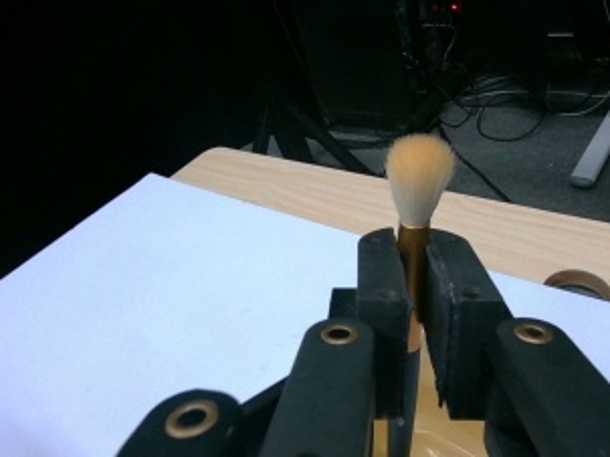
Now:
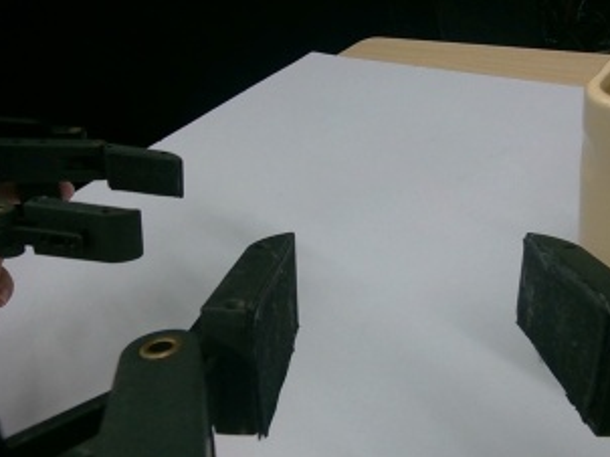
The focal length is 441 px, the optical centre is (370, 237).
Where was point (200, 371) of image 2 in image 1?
on the gripper
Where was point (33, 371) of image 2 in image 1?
out of view
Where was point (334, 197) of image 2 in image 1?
[142, 391]
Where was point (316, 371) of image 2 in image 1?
out of view
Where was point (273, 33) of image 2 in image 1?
[137, 108]
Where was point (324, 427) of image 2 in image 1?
out of view
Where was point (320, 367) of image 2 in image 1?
out of view
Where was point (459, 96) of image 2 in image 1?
[277, 247]
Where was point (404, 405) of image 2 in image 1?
out of view
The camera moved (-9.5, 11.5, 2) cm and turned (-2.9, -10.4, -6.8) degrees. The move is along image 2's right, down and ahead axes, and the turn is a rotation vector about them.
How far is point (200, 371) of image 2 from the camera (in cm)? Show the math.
Match in image 1: it moves with the camera, so can't triangulate
Depth ~ 6.1 cm
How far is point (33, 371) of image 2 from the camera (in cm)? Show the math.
Match in image 1: out of view, so can't triangulate
Depth ~ 29.6 cm
